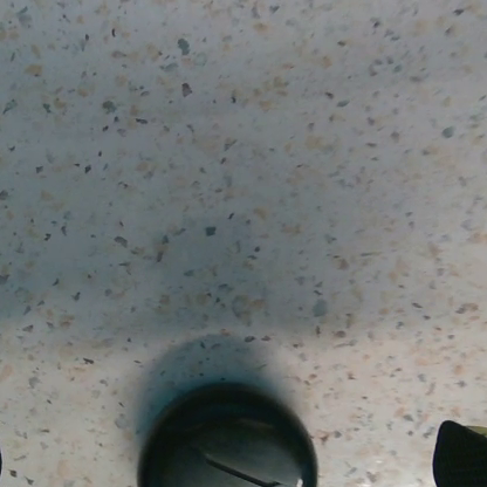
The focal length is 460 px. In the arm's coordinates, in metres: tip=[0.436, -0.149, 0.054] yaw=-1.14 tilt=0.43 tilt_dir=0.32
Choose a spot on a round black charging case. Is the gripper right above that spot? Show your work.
Round black charging case: at (228, 472)
Where the gripper would land: (212, 410)
Offset right in the image: about 0.005 m
Offset up in the image: about -0.016 m
Image right, in the arm's axes = (cos(yaw), sin(yaw)) = (cos(-1.14), sin(-1.14)) = (0.418, -0.909)
Image up, in the arm's axes = (-sin(yaw), cos(yaw)) = (0.909, 0.418)
Move = offset right * image right + offset up * image up = 0.005 * (0.418, -0.909) + (-0.016) * (0.909, 0.418) = (-0.012, -0.011) m
New position = tip + move = (0.436, -0.149) + (-0.012, -0.011) = (0.424, -0.160) m
Length of the move = sqrt((-0.012)^2 + (-0.011)^2) = 0.016 m
Lined up (within 0.02 m)? 0.016 < 0.02, so yes
